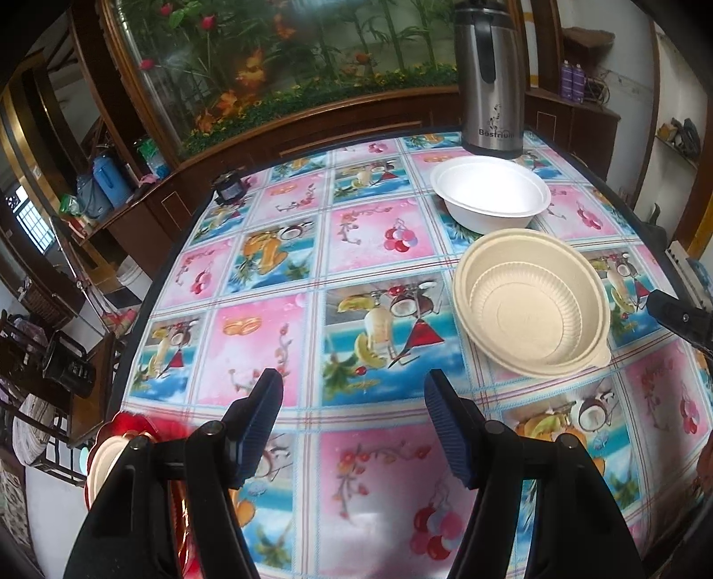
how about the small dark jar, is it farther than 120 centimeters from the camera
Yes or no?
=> No
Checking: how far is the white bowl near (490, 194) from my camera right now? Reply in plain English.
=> Approximately 31.6 centimeters.
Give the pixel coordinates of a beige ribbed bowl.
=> (533, 305)
